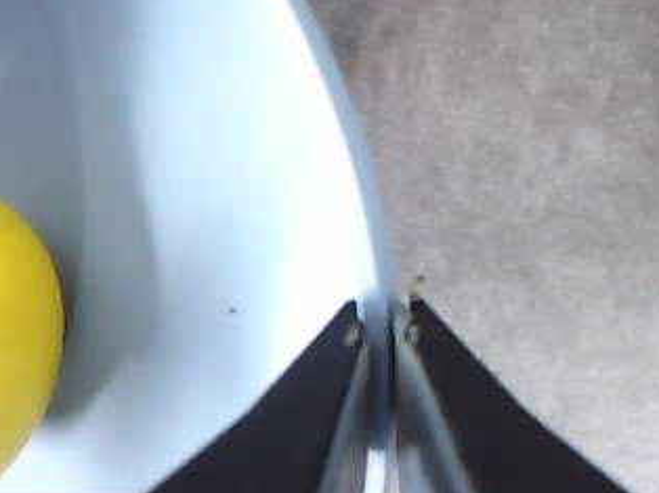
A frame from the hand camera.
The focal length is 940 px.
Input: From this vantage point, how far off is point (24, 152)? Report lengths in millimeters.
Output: 194 millimetres.
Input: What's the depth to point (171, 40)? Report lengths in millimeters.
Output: 160 millimetres.
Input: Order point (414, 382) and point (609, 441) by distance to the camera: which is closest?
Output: Point (414, 382).
